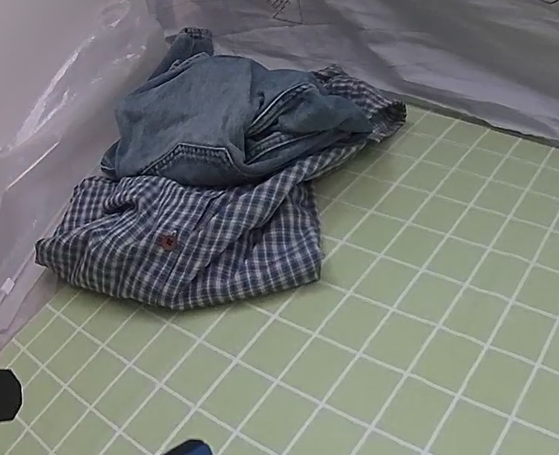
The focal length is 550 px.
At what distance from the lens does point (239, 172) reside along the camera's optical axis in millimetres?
444

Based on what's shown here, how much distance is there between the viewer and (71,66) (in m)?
0.663

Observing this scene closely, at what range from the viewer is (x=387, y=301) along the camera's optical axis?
1.223 ft

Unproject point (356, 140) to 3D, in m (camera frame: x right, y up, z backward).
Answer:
(0.068, 0.079, -0.492)

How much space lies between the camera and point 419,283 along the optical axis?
1.256 ft

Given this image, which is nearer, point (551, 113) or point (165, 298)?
point (165, 298)

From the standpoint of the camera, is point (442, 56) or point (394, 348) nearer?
point (394, 348)

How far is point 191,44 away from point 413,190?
1.498 ft

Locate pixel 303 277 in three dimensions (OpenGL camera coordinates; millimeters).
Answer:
(18, -36, -400)

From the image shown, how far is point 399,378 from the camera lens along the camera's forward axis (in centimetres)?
31.9

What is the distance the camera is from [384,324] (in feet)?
1.171

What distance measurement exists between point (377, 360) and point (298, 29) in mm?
513

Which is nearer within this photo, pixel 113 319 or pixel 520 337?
pixel 520 337

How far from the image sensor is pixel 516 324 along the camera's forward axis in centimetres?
33.7

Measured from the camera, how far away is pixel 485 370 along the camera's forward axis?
1.023 ft

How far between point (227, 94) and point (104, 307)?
215 mm

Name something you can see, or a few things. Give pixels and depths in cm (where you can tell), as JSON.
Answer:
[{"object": "bunched blue denim garment", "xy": [229, 126], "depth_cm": 45.9}, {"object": "crumpled blue-and-white checked shirt", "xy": [191, 244], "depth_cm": 41.3}, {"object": "clear plastic bag", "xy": [12, 207]}, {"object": "green grid mat", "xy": [496, 327], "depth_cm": 33.7}]

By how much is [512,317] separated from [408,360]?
0.264 feet
